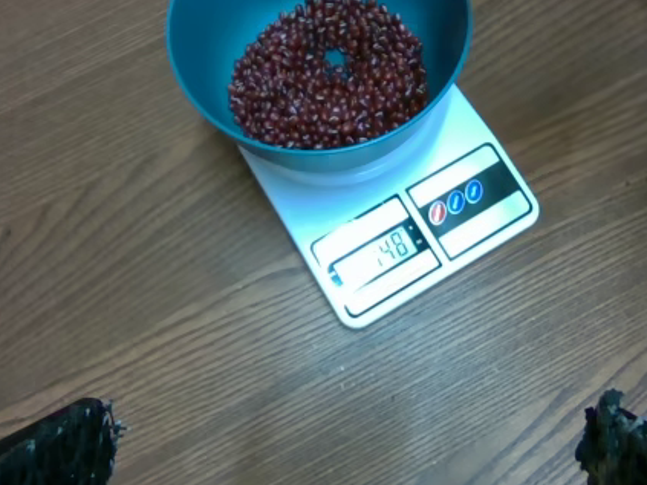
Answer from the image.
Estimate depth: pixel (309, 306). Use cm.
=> ~33.2 centimetres
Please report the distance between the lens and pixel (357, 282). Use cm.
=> ~31.6 centimetres
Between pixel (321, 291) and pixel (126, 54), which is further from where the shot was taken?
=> Pixel (126, 54)
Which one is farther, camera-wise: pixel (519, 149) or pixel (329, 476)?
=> Pixel (519, 149)
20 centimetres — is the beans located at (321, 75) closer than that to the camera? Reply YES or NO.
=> NO
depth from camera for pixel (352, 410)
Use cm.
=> ~31.1 centimetres
